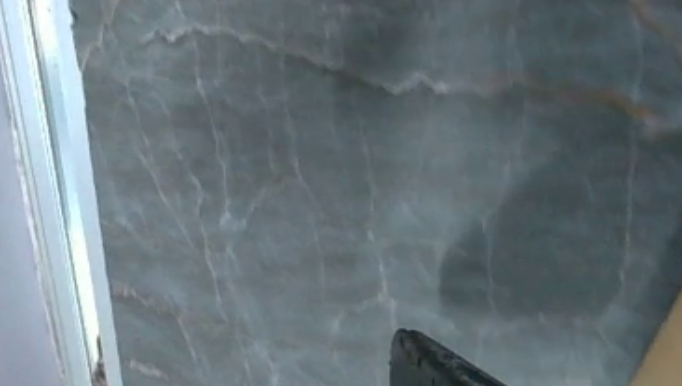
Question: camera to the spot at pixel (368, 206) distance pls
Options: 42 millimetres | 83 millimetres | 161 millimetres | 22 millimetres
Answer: 161 millimetres

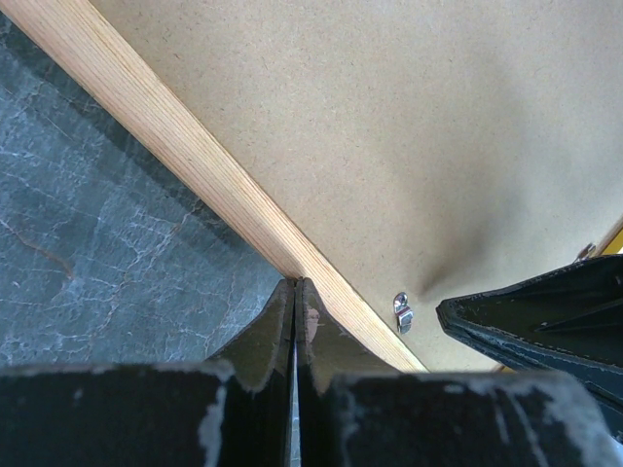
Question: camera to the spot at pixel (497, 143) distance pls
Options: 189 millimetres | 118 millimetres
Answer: 189 millimetres

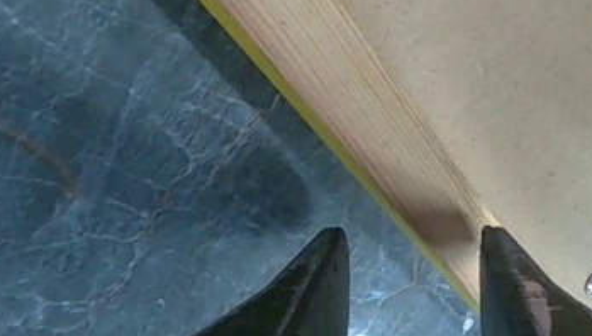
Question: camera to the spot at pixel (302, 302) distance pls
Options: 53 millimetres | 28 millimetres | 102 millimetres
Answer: 102 millimetres

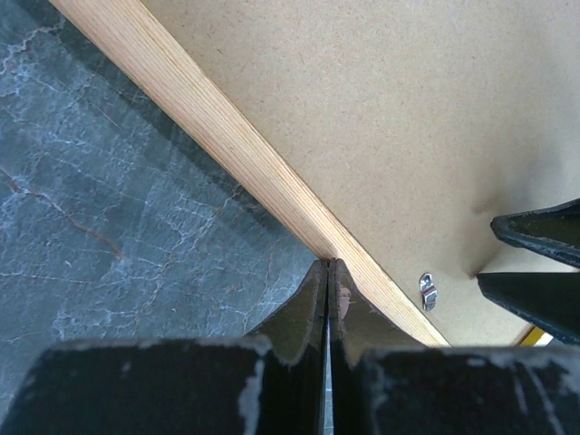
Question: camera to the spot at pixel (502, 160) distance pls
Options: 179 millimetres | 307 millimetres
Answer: 179 millimetres

